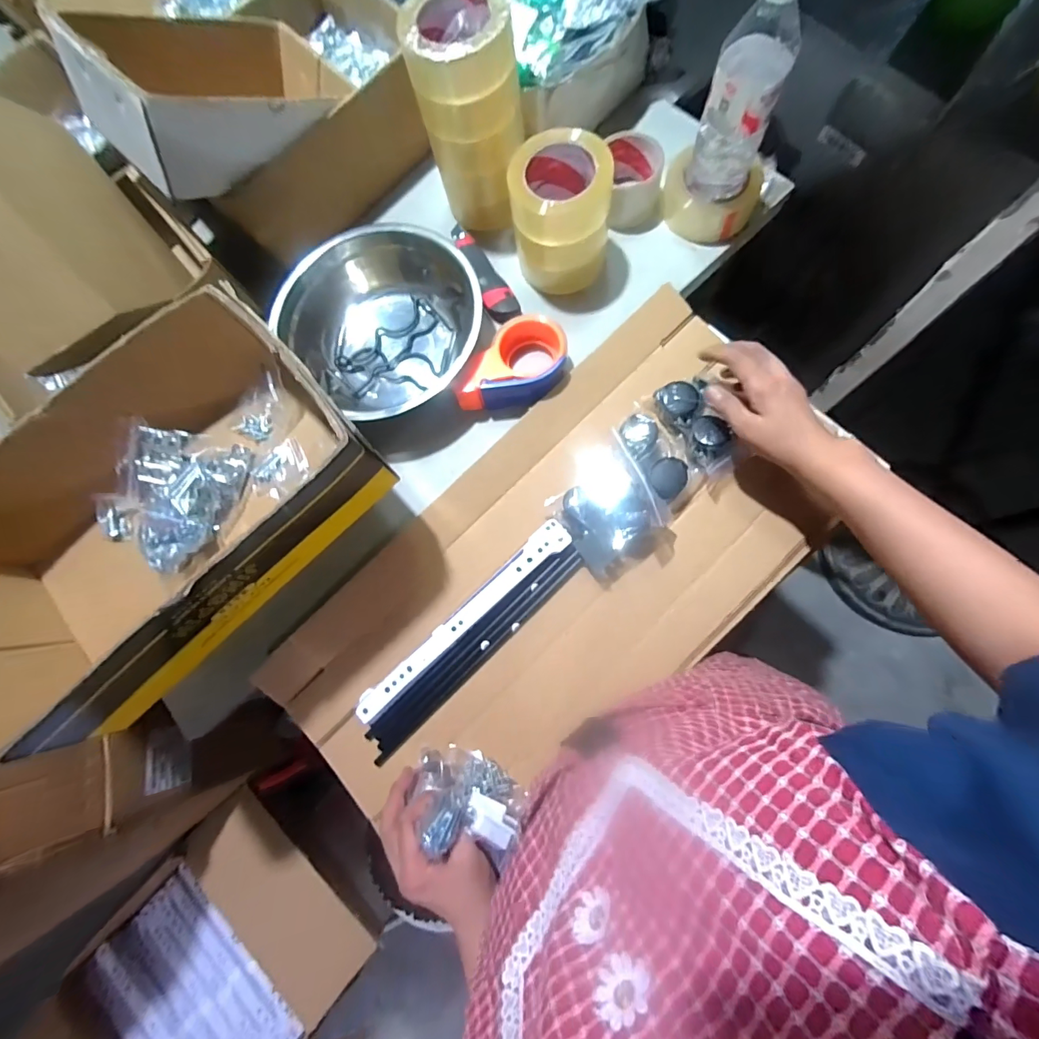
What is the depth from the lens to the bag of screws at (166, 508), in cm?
44.0
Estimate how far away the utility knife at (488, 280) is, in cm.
58.6
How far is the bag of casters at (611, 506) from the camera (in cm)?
49.8
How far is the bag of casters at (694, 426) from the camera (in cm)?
51.5
